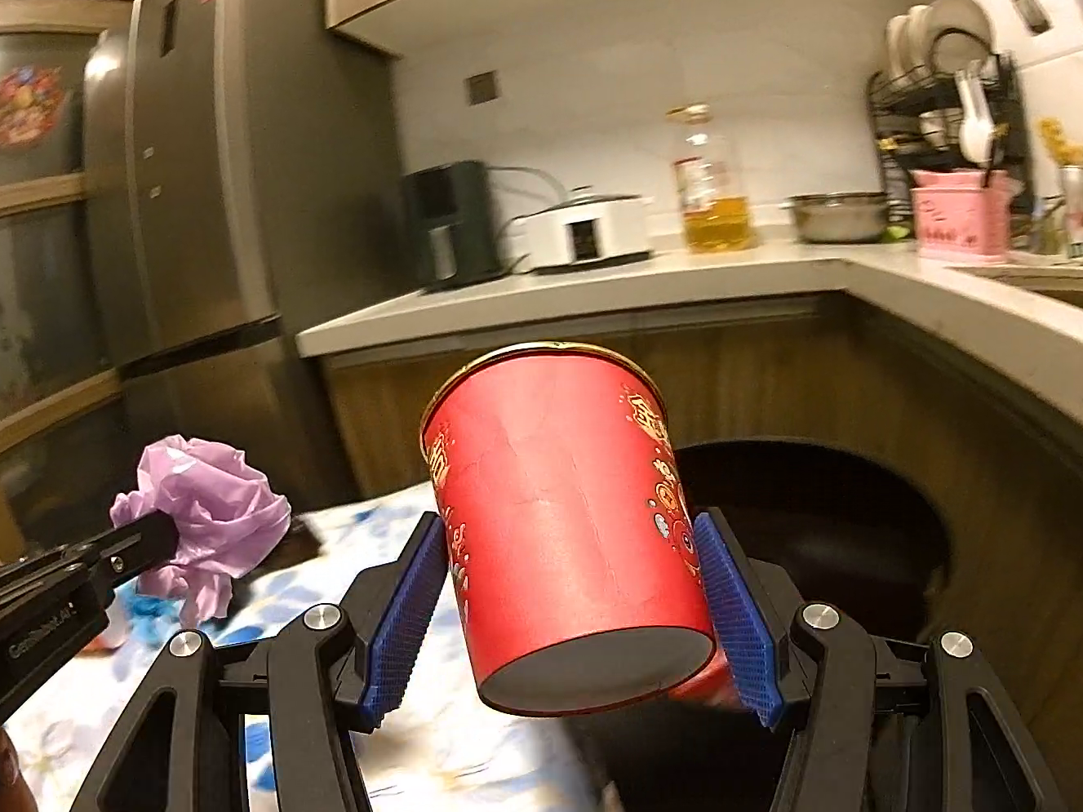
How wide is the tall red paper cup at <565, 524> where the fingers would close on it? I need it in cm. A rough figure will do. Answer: To grasp the tall red paper cup at <565, 524>, the gripper must open about 6 centimetres.
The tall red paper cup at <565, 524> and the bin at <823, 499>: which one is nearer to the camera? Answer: Comparing the tall red paper cup at <565, 524> and the bin at <823, 499>, the smaller distance from the camera belongs to the tall red paper cup.
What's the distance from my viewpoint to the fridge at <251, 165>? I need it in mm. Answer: The fridge at <251, 165> is at a depth of 732 millimetres.
